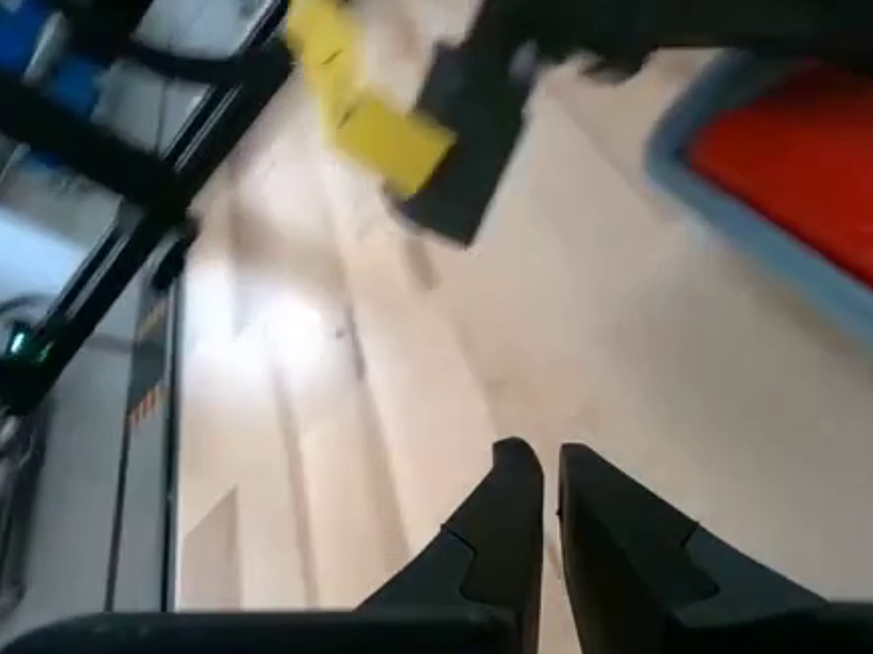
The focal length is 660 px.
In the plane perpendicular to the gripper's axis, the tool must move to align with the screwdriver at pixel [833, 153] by 6.0 cm to the right and 4.9 cm up.
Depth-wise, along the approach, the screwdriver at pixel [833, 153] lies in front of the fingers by 4.7 cm.
